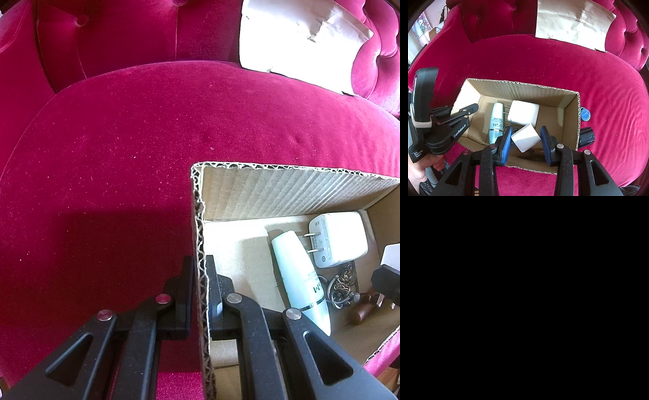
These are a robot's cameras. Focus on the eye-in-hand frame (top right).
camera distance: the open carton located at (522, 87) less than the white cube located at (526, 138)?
Nope.
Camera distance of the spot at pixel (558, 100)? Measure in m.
0.153 m.
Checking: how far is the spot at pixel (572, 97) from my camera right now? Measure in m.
0.132 m.
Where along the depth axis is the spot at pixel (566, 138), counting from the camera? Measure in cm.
13.3 cm.
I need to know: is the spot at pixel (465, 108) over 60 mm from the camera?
Yep.
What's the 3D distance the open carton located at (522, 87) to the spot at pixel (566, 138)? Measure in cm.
10.8 cm.
